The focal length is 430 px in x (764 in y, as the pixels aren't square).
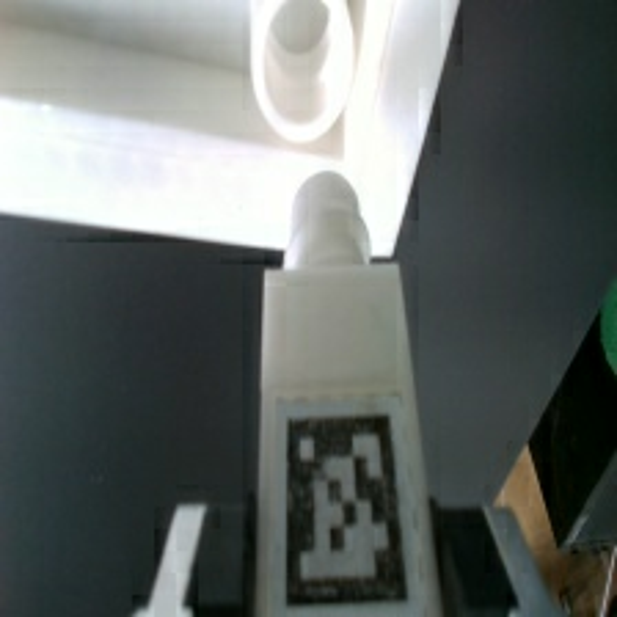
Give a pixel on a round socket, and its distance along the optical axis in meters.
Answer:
(304, 56), 0.160 meters

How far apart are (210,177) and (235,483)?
0.16m

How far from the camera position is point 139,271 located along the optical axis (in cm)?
20.3

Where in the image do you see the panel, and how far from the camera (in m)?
(139, 166), 0.147 m

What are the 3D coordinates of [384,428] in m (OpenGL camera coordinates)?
(0.012, -0.012, -0.074)

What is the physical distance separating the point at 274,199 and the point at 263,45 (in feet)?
0.11

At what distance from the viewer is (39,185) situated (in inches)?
5.76

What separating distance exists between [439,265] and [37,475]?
24.1 centimetres

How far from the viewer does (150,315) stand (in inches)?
8.47

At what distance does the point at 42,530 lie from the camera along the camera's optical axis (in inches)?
11.17

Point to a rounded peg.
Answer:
(329, 207)

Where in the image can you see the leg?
[337, 359]

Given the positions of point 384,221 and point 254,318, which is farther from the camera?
point 254,318

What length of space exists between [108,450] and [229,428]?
7.0 centimetres

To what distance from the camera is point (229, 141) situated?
148 mm

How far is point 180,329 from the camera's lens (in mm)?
221

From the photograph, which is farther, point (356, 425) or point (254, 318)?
point (254, 318)

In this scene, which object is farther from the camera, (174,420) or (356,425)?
(174,420)

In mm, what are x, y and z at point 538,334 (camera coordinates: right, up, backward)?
(131, -10, -254)

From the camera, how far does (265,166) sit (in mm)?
153

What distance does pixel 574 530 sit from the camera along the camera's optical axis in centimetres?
91.5
